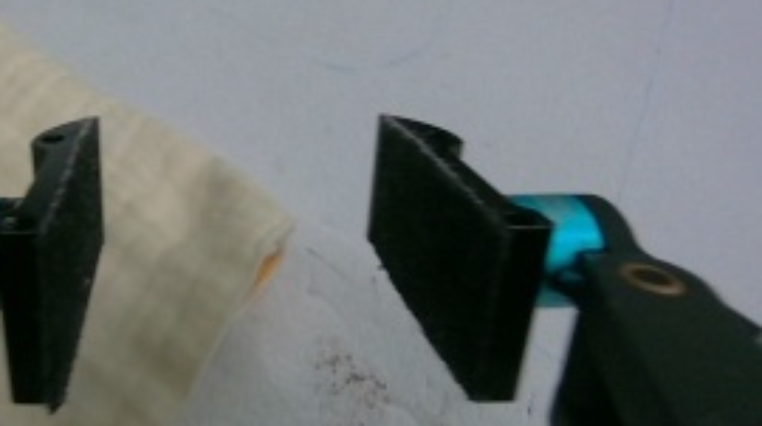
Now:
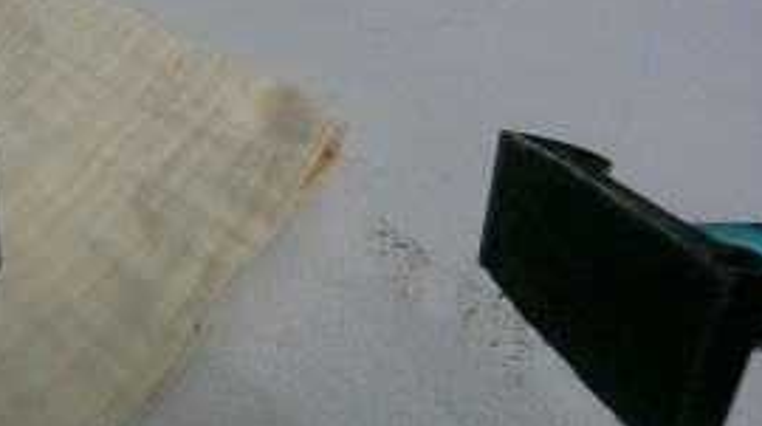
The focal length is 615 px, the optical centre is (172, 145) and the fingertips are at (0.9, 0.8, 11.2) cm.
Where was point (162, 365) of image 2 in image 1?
out of view
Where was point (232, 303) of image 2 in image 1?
out of view
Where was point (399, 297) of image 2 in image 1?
out of view
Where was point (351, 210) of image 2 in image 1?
[296, 327]
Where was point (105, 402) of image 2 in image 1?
out of view
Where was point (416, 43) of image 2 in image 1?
[384, 85]
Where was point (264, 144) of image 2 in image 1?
[185, 259]
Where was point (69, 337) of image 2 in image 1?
out of view
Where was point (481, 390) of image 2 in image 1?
out of view
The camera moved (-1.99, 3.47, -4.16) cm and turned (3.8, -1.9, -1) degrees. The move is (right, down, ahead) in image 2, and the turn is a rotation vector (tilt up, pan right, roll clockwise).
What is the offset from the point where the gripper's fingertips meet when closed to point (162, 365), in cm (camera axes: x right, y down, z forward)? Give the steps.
Match in image 1: out of view, so can't triangulate
Depth ≈ 14.2 cm
Right of the camera = (x - centre x) · depth / focal length = (162 - 172) · 14.2 / 615 = -0.2 cm
Down from the camera = (y - centre y) · depth / focal length = (365 - 145) · 14.2 / 615 = 5.1 cm
Offset = (right, down, depth) - fingertips = (-0.2, 5.1, 14.2) - (0.9, 0.8, 11.2) = (-1.1, 4.3, 3.0) cm
Would closing now pinch that exact spot? no
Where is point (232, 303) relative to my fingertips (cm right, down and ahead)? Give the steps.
Match in image 1: out of view, so can't triangulate
Depth ≈ 15.6 cm
Right of the camera = (x - centre x) · depth / focal length = (232 - 172) · 15.6 / 615 = 1.5 cm
Down from the camera = (y - centre y) · depth / focal length = (303 - 145) · 15.6 / 615 = 4.0 cm
Offset = (right, down, depth) - fingertips = (1.5, 4.0, 15.6) - (0.9, 0.8, 11.2) = (0.6, 3.2, 4.4) cm
Would closing now pinch that exact spot? no
